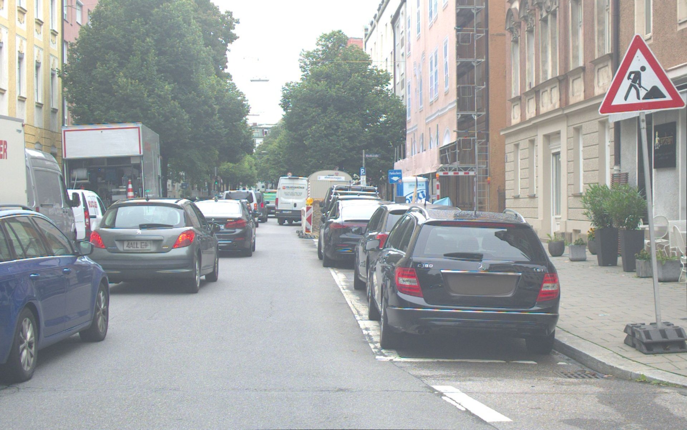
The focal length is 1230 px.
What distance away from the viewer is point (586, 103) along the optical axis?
32.8 metres

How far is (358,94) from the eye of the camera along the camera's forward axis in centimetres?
7221

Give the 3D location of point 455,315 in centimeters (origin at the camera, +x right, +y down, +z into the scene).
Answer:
(107, 98, 1154)

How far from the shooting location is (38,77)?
5420 centimetres

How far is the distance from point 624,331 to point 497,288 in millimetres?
2625

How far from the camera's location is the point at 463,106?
47.9 m

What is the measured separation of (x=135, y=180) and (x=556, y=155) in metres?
14.2

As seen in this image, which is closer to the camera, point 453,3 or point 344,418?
point 344,418

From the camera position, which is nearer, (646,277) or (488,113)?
(646,277)

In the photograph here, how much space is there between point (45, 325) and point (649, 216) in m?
14.4

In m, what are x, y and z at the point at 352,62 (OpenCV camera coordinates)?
(0.70, -8.81, 73.36)

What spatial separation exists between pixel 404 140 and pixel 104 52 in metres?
21.7

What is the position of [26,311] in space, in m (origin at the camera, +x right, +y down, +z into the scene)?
(-2.52, 0.81, 9.84)

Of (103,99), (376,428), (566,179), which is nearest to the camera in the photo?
(376,428)

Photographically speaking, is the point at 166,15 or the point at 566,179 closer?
the point at 566,179

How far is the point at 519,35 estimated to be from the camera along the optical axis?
43273 mm

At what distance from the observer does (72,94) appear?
62.0m

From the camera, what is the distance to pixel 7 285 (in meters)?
9.53

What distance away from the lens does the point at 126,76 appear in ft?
185

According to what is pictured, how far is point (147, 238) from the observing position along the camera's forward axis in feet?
59.9

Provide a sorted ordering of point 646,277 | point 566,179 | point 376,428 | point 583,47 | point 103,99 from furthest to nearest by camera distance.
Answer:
point 103,99
point 566,179
point 583,47
point 646,277
point 376,428

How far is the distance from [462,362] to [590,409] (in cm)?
282

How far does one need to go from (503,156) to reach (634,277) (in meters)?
25.8
